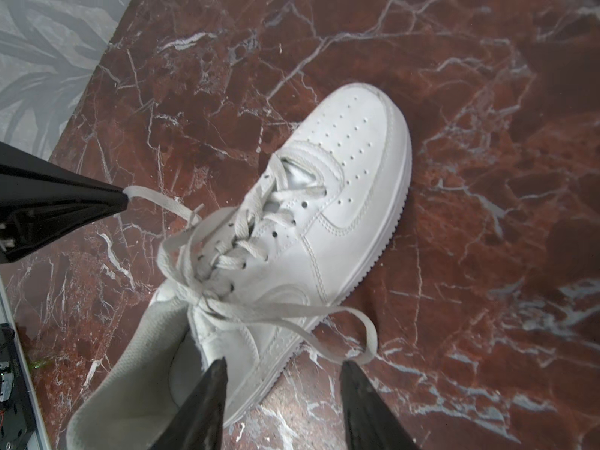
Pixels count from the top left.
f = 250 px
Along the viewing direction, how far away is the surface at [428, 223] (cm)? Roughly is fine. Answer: Roughly 20 centimeters.
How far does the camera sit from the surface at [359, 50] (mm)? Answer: About 246 millimeters from the camera.
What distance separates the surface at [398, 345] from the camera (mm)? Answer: Somewhere near 187 millimeters.
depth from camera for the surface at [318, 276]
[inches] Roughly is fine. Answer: Approximately 6 inches.
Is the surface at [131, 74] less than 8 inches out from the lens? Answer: No.
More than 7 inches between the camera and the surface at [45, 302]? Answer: Yes.
